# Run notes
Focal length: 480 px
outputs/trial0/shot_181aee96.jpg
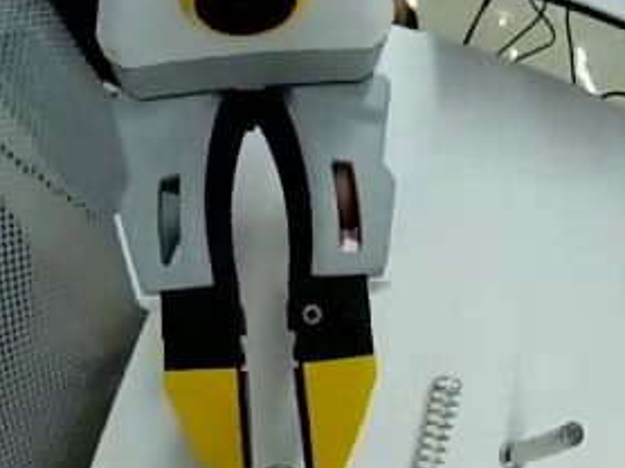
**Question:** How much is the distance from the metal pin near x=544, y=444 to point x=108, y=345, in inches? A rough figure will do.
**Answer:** 9 inches

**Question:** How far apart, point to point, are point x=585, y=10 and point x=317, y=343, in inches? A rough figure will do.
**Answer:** 11 inches

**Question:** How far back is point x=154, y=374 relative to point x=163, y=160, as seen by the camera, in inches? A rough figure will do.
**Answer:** 4 inches

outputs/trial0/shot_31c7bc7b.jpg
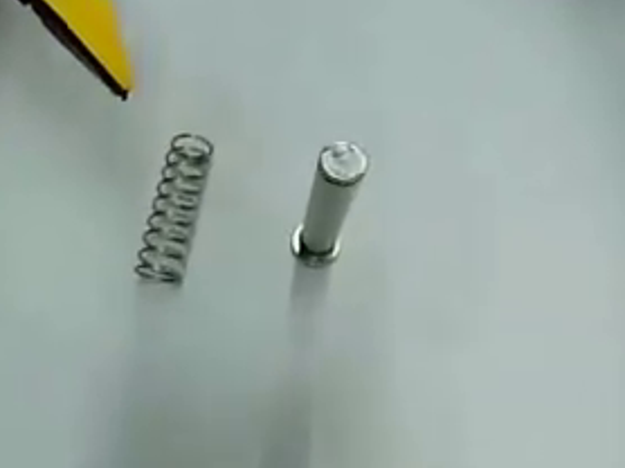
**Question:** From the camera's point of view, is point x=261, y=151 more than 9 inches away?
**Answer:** Nope

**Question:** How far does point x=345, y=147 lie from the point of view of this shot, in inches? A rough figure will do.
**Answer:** 4 inches

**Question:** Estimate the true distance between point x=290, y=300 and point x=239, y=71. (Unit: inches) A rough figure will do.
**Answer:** 4 inches

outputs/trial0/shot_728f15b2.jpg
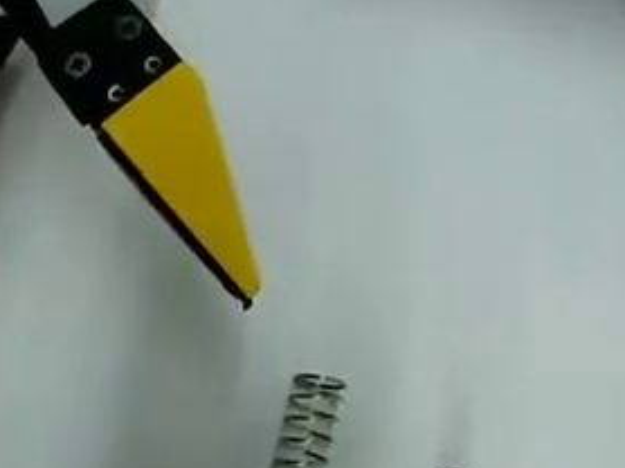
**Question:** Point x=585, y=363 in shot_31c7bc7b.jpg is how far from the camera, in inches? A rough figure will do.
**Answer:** 6 inches

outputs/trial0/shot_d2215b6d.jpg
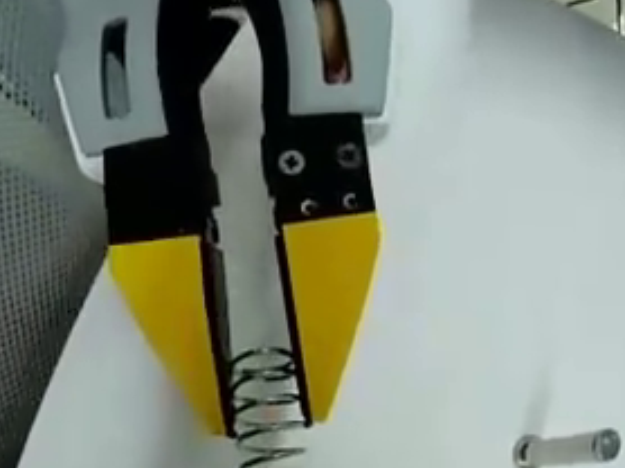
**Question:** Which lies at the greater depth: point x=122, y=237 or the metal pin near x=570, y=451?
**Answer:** The metal pin near x=570, y=451

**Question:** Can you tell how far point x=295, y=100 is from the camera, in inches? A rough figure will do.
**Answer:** 4 inches

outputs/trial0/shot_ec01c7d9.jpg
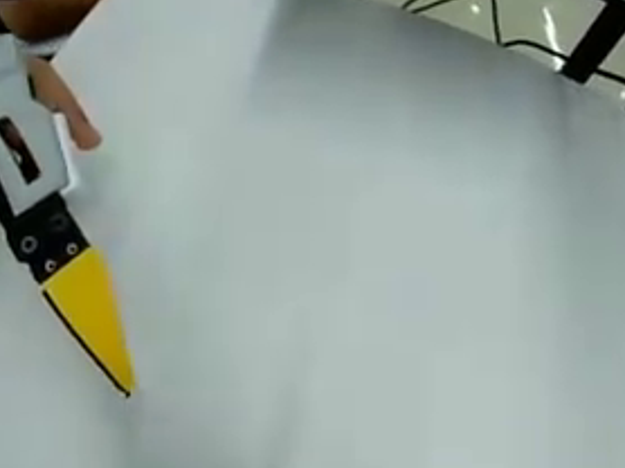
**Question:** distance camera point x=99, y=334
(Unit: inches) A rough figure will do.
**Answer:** 6 inches

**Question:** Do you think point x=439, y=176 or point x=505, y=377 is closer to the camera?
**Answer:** Point x=505, y=377

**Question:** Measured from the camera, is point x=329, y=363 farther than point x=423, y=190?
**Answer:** Nope

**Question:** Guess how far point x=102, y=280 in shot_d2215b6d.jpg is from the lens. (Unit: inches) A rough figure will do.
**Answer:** 8 inches

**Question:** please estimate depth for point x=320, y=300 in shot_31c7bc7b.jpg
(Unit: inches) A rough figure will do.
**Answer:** 6 inches

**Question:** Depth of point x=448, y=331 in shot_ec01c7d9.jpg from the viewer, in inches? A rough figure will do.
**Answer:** 9 inches

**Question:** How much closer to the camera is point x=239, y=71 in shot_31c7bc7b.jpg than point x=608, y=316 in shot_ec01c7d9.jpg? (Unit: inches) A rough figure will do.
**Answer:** 3 inches

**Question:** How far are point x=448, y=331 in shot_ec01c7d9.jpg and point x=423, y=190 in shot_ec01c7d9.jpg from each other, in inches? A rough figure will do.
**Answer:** 3 inches

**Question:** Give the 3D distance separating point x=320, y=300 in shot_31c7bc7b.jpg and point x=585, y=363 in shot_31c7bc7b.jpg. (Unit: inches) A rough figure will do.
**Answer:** 4 inches

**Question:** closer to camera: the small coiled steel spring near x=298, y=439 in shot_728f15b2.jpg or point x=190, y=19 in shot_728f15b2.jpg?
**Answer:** The small coiled steel spring near x=298, y=439 in shot_728f15b2.jpg

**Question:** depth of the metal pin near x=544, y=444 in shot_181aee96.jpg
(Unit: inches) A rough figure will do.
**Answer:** 7 inches

